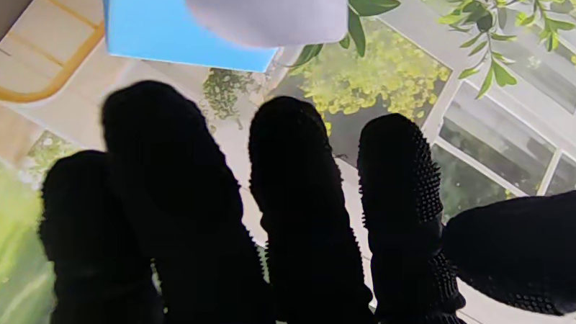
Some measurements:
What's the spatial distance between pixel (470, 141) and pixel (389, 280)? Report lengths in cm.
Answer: 43.2
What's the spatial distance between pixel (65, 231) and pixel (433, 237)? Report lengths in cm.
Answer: 8.8
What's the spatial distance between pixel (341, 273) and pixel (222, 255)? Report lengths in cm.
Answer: 3.5
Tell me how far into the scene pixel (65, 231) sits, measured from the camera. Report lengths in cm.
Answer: 8.9
